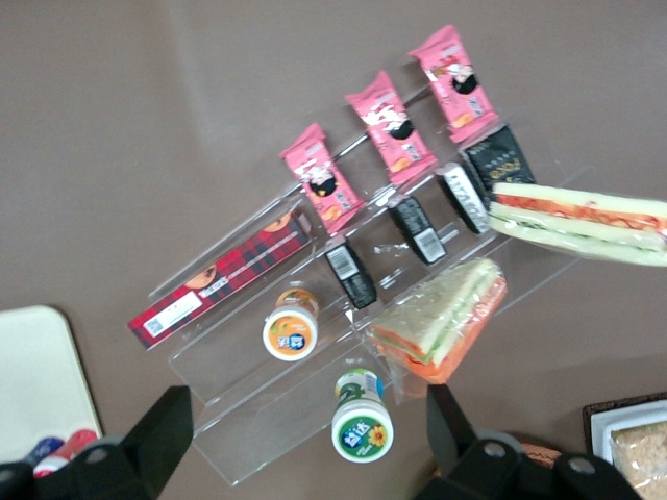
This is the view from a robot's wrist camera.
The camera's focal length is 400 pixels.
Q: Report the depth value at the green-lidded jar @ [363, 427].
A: Approx. 360 mm.
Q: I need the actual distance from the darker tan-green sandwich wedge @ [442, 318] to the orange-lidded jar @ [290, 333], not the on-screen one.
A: Approx. 155 mm.
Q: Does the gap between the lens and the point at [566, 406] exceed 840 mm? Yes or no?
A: No.
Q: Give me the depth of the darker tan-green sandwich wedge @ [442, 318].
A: Approx. 337 mm.
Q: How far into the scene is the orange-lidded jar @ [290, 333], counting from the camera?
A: Approx. 406 mm.
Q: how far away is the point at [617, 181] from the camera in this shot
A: Approx. 541 mm.
